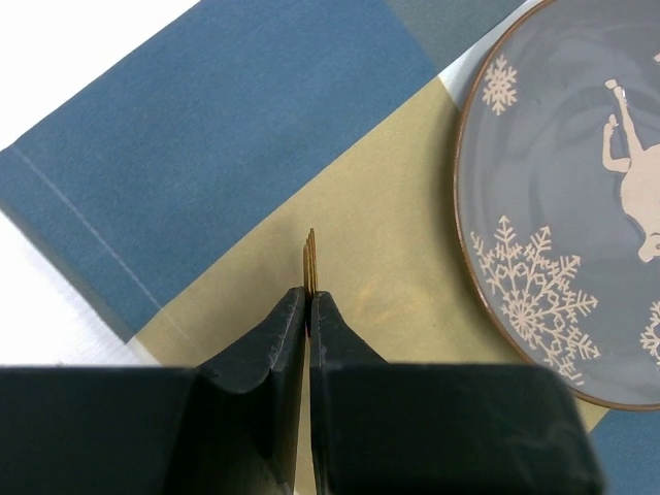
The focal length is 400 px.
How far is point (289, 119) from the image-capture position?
17.8 cm

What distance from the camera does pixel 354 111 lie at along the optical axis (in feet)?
0.601

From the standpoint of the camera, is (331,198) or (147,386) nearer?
(147,386)

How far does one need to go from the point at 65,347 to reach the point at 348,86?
165mm

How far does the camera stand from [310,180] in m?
0.179

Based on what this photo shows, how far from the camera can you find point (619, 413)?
21.4cm

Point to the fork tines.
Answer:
[309, 258]

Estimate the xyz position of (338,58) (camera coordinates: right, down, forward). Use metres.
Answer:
(0.006, -0.089, 0.183)

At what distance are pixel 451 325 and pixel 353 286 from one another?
2.07 inches

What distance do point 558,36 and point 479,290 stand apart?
0.133m

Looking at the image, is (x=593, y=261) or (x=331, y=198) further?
(x=593, y=261)

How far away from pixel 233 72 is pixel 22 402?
0.558ft

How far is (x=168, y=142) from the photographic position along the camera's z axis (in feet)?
0.556

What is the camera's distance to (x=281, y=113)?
17.7 centimetres

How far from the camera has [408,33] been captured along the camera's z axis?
18.9 centimetres

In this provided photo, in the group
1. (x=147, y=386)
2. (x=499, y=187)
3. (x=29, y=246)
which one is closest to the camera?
(x=147, y=386)

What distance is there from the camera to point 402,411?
32mm

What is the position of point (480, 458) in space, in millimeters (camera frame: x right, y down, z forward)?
(11, 15, 29)
